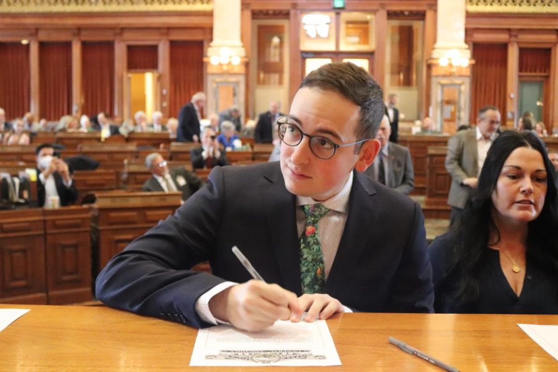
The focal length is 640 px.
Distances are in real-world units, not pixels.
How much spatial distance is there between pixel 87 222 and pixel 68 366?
15.9 ft

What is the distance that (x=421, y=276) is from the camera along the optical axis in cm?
181

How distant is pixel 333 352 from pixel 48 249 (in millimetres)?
4893

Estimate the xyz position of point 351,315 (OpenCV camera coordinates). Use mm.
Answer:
(169, 301, 1478)

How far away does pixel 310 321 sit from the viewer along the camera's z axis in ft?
4.67

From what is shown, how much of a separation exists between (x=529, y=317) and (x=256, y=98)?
1711cm

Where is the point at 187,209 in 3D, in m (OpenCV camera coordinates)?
(-0.26, 0.07, 1.80)

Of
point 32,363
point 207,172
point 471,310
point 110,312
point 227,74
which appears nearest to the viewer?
point 32,363

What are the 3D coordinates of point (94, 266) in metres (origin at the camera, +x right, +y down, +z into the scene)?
(-1.73, 0.76, 5.97)

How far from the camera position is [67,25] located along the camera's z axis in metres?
17.1

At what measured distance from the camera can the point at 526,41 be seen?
16844 millimetres

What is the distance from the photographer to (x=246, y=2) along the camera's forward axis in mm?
16484

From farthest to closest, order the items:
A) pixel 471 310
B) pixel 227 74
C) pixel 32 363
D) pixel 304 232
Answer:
pixel 227 74 > pixel 471 310 > pixel 304 232 > pixel 32 363

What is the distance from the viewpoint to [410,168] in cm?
587

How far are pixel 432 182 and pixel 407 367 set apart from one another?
849 cm

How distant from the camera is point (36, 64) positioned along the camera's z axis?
17562mm

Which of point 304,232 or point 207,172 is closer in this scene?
point 304,232

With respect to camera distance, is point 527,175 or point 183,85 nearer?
point 527,175

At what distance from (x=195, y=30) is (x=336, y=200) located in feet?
52.4

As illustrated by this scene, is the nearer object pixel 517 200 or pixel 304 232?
pixel 304 232

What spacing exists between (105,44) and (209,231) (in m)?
16.8

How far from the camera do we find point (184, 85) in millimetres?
17484

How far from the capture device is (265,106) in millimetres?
18234
